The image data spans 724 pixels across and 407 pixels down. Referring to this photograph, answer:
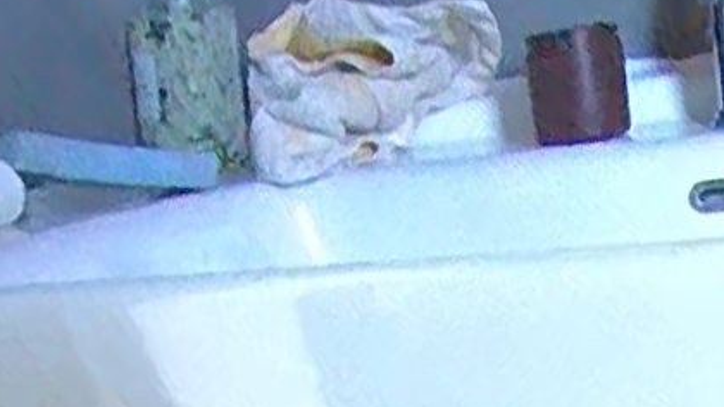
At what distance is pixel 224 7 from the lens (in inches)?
29.36

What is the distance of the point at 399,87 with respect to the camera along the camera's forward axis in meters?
0.704

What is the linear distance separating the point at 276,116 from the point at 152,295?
14.3 cm

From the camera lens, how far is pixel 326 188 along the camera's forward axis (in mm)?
692

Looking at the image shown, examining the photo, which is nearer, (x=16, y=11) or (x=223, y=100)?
(x=16, y=11)

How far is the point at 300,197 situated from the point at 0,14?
0.221 meters

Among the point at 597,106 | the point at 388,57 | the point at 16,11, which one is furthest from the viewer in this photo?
the point at 388,57

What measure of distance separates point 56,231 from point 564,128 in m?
0.302

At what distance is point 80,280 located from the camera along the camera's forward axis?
661 millimetres

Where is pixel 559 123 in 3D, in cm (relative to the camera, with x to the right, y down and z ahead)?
(12.0, -4.9, 65.2)

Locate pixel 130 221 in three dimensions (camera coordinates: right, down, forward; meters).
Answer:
(-0.135, 0.011, 0.640)

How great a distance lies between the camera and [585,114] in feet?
2.117

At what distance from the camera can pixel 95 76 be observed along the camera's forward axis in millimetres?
733

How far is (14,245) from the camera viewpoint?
60.4cm

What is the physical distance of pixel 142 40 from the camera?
0.734 meters

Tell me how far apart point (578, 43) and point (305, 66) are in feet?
0.580

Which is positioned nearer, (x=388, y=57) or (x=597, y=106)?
(x=597, y=106)

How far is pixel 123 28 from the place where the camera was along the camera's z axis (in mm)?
762

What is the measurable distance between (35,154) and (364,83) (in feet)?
0.708

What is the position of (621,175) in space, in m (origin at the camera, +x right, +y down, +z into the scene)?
(0.152, -0.017, 0.627)

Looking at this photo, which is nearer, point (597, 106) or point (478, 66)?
point (597, 106)

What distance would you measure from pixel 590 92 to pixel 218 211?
0.240 meters

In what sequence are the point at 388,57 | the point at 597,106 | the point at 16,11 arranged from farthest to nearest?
the point at 388,57 > the point at 597,106 > the point at 16,11
